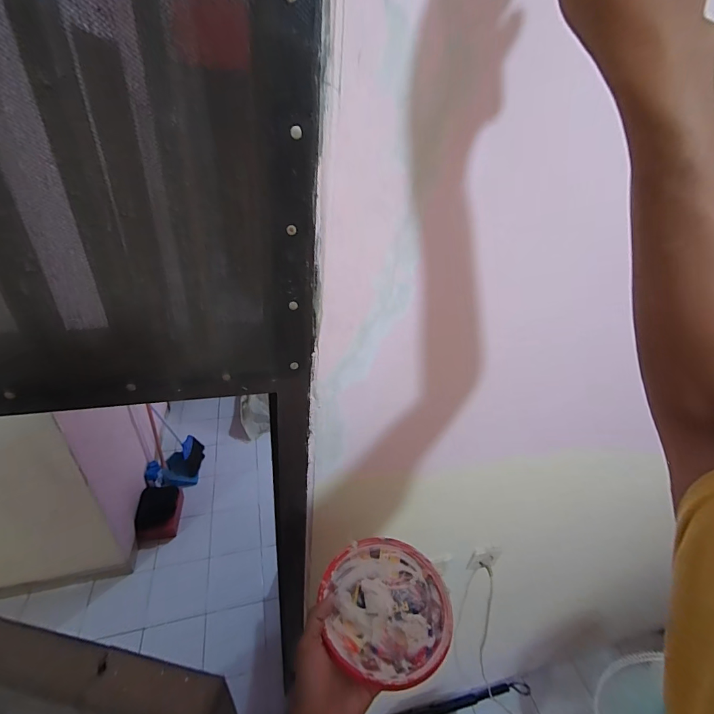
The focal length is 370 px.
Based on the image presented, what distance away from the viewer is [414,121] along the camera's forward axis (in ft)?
1.058

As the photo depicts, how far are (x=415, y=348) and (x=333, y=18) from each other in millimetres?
328

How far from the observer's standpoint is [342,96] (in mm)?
298

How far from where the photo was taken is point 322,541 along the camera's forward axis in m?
0.680

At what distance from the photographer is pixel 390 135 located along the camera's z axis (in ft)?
1.061

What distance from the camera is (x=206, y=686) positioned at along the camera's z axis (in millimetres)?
233

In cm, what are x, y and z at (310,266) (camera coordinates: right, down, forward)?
(-4.8, -9.2, 37.6)

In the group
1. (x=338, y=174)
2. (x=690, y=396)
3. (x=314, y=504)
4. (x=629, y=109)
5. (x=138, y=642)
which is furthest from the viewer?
(x=138, y=642)

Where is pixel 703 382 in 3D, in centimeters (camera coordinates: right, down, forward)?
(21.5, 1.6, 22.9)

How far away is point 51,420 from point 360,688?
1.716 meters

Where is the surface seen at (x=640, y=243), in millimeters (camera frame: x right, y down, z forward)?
(181, -72, 235)

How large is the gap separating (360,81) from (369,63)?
0.51 inches

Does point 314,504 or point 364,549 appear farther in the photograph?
point 314,504

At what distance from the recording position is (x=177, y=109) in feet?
0.934

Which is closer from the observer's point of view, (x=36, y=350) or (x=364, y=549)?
(x=36, y=350)

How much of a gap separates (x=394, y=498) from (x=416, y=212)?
0.489m

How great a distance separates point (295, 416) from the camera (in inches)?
19.33

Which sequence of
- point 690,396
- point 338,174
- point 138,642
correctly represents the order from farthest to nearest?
point 138,642 → point 338,174 → point 690,396

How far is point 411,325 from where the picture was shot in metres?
0.453

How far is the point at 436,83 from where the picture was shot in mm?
309

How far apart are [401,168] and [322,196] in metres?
0.078

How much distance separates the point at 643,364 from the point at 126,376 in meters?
0.475

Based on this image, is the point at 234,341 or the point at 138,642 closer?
the point at 234,341
